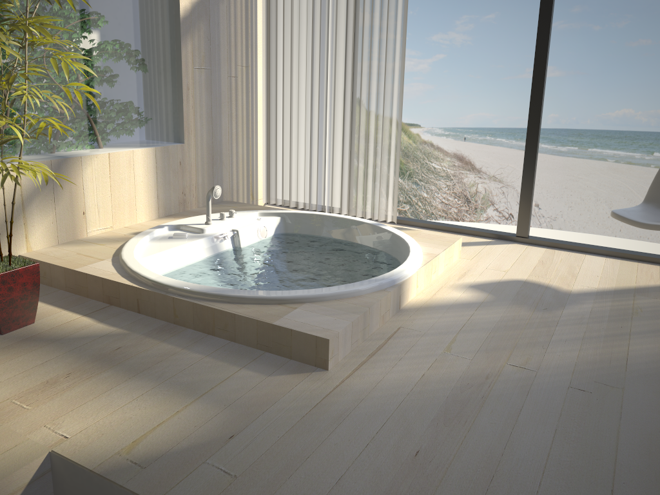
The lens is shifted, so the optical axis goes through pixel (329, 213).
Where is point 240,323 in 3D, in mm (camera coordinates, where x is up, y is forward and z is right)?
(-437, 2257, -356)

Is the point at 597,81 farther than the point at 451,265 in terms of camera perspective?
Yes

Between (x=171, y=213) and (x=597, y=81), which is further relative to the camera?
(x=597, y=81)

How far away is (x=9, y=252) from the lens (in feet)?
7.55

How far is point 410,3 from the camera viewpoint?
12.9 m

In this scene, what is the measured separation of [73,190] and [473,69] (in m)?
11.6

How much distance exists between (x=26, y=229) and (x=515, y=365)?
8.00 ft

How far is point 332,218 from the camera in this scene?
377 cm

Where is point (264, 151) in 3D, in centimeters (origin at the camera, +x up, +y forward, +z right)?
(49, 458, -53)

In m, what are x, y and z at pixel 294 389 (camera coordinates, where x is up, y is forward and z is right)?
(-0.60, 1.96, -0.12)

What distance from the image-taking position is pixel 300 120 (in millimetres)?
4352

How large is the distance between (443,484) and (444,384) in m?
0.52

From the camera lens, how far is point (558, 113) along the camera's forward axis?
1297cm

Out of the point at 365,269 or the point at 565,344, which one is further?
the point at 365,269

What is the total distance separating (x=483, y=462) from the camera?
1607 millimetres

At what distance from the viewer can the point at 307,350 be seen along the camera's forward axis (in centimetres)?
212

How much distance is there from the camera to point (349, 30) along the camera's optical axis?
4030 millimetres

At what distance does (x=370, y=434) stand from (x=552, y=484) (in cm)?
52

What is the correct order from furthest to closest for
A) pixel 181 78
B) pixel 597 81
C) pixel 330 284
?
pixel 597 81
pixel 181 78
pixel 330 284

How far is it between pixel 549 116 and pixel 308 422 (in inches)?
500

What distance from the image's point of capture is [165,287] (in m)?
2.46

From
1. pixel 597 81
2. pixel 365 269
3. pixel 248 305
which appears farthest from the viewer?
pixel 597 81

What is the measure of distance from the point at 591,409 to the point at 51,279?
2448 mm
